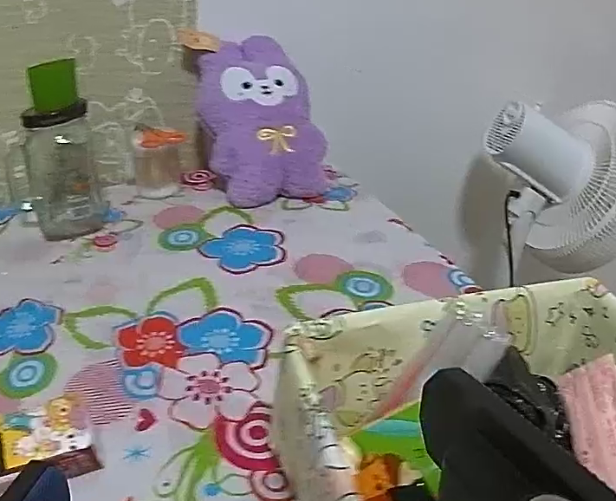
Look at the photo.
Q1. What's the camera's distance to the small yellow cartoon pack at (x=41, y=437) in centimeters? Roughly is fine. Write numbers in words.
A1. Twenty-six centimetres

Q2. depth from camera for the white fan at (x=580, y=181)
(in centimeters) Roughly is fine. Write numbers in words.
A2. Seventy-one centimetres

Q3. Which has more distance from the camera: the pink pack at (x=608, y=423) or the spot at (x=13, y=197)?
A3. The spot at (x=13, y=197)

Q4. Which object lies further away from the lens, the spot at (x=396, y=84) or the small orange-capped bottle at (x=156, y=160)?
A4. The spot at (x=396, y=84)

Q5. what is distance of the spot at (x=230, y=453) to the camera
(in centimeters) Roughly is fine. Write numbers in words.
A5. Twenty-nine centimetres

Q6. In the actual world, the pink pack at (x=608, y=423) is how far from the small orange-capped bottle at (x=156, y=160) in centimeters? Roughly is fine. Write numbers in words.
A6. Fifty-two centimetres

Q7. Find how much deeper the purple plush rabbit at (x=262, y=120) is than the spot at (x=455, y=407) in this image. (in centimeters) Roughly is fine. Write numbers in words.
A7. Forty-nine centimetres

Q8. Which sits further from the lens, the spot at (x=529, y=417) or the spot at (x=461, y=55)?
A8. The spot at (x=461, y=55)

